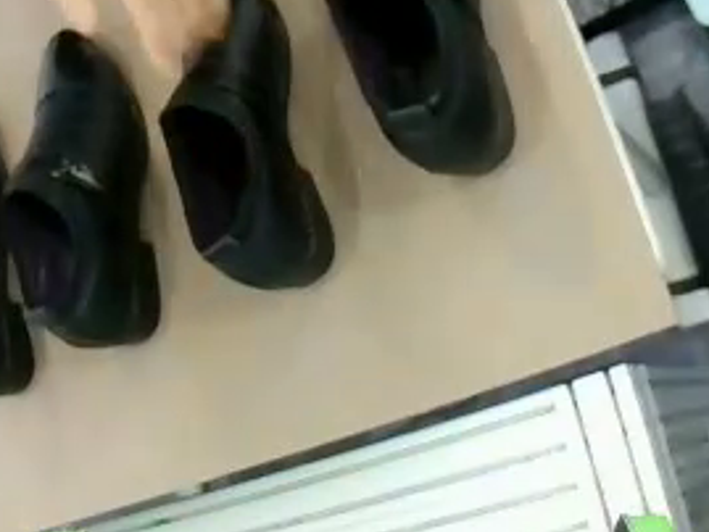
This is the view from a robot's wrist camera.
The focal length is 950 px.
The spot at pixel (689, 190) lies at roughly 53.3 inches from the camera.
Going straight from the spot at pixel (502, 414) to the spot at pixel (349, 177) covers 8.7 inches.
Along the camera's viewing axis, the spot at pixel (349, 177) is 25.4 inches out.
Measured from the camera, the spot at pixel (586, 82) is 22.3 inches away.
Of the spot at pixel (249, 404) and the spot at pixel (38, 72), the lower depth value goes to the spot at pixel (249, 404).
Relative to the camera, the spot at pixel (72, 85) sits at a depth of 29.1 inches.
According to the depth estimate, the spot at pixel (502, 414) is 28.2 inches from the camera.
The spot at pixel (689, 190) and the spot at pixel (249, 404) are 35.9 inches apart.
